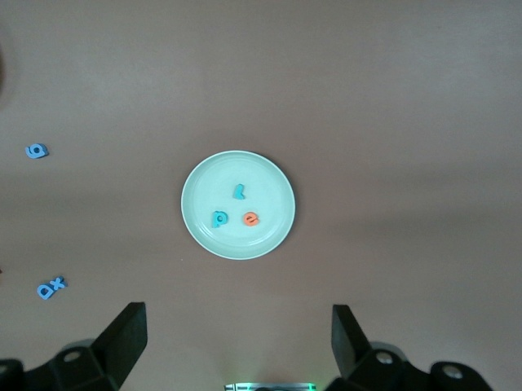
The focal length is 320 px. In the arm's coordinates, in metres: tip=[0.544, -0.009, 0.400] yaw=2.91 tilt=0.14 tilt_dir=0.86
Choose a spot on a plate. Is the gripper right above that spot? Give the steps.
Plate: pixel (269, 183)
Spot straight below the gripper: (269, 176)
Offset right in the image ≈ 0.001 m
Offset up in the image ≈ -0.013 m
Image right, in the arm's axes = (cos(yaw), sin(yaw)) = (cos(2.91), sin(2.91)) = (-0.973, 0.230)
Image up, in the arm's axes = (-sin(yaw), cos(yaw)) = (-0.230, -0.973)
Move = offset right × image right + offset up × image up = 0.001 × (-0.973, 0.230) + (-0.013) × (-0.230, -0.973) = (0.002, 0.013) m
Target = tip + move = (0.544, -0.009) + (0.002, 0.013) = (0.546, 0.004) m
Length of the move = √(0.002² + 0.013²) = 0.013 m
Lined up (within 0.02 m)? 0.013 < 0.02, so yes
